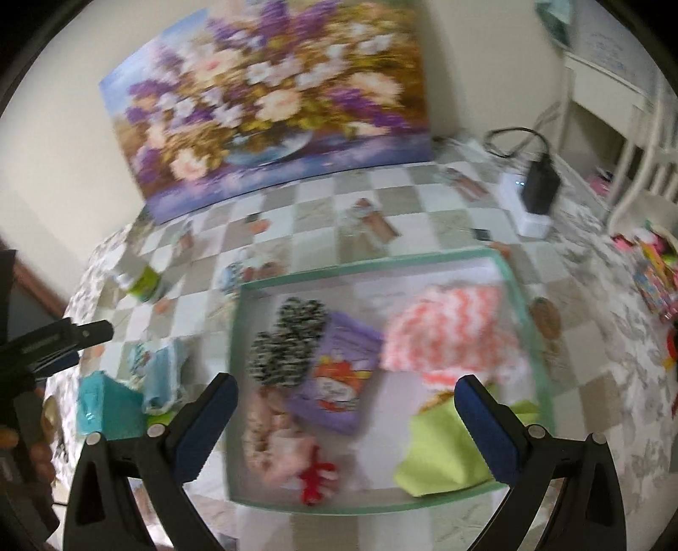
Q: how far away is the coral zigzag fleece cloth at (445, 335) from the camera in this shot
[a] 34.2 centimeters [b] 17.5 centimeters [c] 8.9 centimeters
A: b
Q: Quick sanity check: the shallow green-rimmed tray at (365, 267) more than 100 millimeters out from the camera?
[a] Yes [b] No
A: a
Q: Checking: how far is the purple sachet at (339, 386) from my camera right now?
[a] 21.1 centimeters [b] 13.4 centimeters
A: a
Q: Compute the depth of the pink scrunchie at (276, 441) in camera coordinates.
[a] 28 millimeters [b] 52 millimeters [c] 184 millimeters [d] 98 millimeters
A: c
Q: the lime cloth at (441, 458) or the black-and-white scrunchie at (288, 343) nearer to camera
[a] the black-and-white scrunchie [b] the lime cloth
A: b
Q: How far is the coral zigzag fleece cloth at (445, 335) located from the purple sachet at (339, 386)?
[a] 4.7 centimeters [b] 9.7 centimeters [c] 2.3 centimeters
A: b
